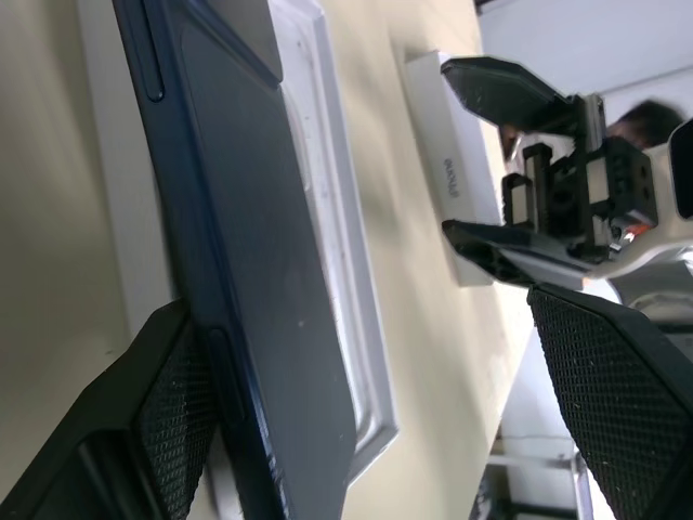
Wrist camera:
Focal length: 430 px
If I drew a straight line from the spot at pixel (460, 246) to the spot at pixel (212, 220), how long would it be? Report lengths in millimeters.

115 millimeters

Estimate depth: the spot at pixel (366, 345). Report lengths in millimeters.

213 millimeters

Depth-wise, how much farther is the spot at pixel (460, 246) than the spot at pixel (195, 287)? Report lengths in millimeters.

93 millimeters

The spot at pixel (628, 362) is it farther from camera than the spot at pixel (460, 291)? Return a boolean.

false

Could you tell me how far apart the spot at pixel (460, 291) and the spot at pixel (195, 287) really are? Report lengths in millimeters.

308 millimeters

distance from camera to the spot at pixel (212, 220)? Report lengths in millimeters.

74 millimeters

